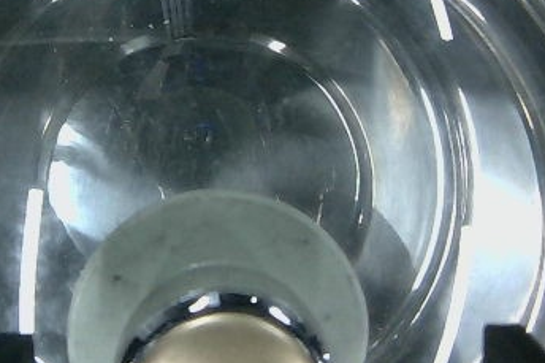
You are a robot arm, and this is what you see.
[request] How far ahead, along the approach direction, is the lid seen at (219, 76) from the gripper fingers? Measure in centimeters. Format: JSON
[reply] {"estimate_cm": 9.6}
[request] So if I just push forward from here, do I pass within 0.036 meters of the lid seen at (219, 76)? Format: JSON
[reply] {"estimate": false}
